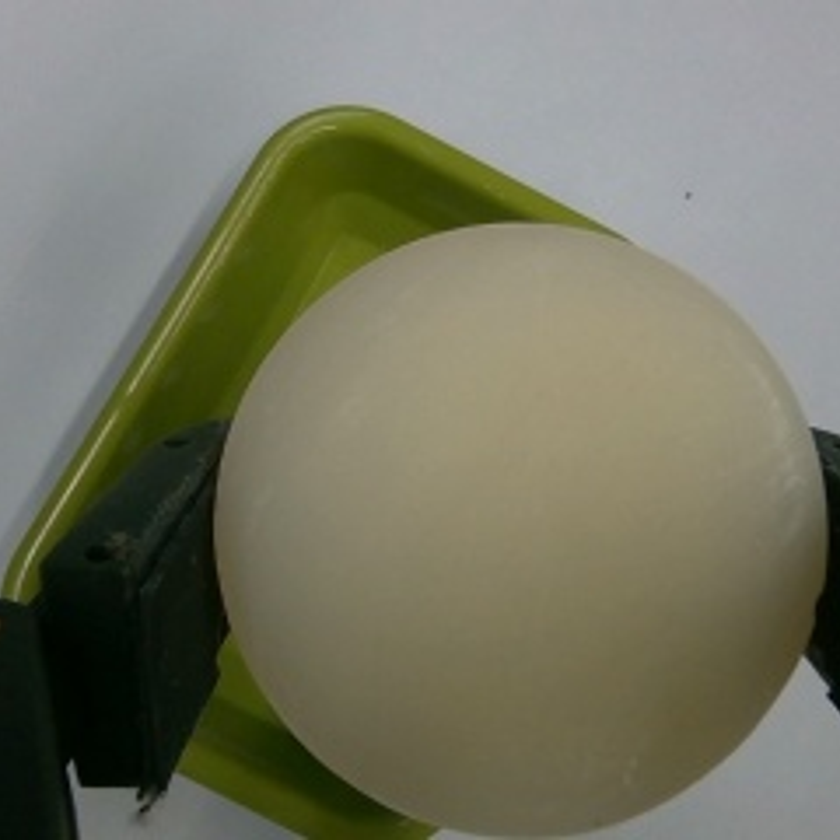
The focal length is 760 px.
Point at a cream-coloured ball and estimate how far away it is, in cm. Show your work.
Location: (523, 498)
Edge pixels: (218, 530), (824, 530)
Size in the image = 824 - 218 = 606 px
True size ≈ 6.3 cm
Distance from the camera = focal length · true size / size in the image = 760 · 6.3 / 606 = 7.9 cm
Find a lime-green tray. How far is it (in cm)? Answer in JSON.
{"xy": [358, 183], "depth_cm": 16.7}
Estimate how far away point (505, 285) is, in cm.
7.6
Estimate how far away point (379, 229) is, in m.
0.175
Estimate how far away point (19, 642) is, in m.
0.064
